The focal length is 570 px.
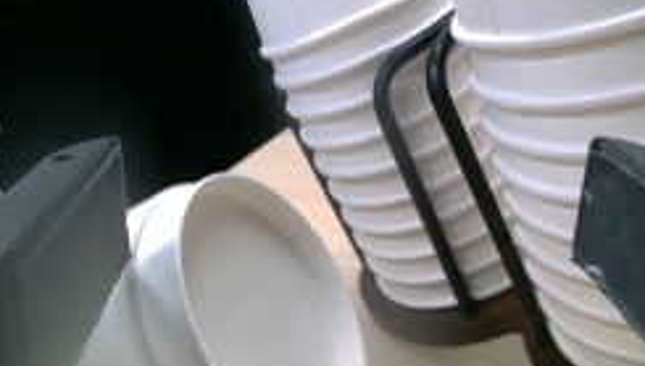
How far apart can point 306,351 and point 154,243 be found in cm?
5.1

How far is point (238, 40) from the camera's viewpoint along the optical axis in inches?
58.45

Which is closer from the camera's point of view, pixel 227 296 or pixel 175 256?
pixel 175 256

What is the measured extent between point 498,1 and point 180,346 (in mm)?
110

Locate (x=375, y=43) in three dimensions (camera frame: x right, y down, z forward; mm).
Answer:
(19, -51, 207)

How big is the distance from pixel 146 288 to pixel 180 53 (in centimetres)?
136.8

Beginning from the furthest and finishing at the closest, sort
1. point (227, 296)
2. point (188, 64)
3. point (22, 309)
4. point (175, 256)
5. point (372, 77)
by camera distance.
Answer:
1. point (188, 64)
2. point (372, 77)
3. point (227, 296)
4. point (175, 256)
5. point (22, 309)

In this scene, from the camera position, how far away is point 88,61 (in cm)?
124.4

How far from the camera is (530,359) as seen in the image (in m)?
0.22

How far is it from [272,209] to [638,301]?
0.07 meters

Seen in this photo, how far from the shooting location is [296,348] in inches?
5.10

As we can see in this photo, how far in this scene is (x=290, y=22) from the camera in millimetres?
215

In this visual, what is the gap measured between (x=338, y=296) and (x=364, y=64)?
9.7cm

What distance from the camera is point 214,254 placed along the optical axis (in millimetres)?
117

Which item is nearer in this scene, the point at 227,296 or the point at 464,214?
the point at 227,296

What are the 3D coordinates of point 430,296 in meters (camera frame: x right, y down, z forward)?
(0.046, 0.048, 0.254)

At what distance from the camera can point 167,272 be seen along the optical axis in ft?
0.32

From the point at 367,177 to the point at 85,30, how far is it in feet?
3.90

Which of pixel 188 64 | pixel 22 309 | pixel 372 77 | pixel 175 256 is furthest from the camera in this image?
pixel 188 64

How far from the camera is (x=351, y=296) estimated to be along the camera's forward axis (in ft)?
1.03

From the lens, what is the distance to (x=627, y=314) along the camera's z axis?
0.09 m

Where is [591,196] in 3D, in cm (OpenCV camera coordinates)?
(4.3, 0.2, 9.3)
